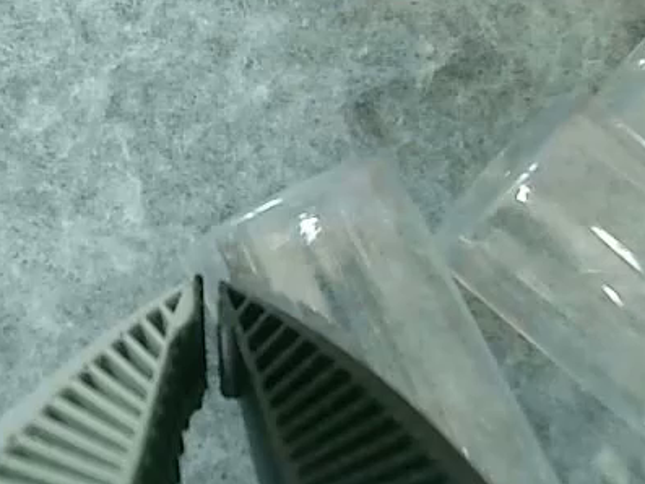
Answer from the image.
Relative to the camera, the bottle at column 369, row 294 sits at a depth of 0.152m.
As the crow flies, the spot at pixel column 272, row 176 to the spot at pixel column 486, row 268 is 0.049m.
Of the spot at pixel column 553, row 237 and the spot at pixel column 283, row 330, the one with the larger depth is the spot at pixel column 553, row 237.
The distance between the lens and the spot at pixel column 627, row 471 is 0.150m.
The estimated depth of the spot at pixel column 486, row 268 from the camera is 0.154m.
